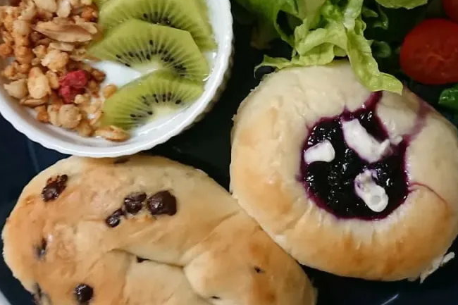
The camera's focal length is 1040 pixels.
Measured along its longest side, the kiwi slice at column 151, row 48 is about 0.04 m.
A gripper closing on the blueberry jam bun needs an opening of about 0.09 m.
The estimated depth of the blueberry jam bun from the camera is 0.39 m.
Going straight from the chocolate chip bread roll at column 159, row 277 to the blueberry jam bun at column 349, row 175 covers 0.08 m.
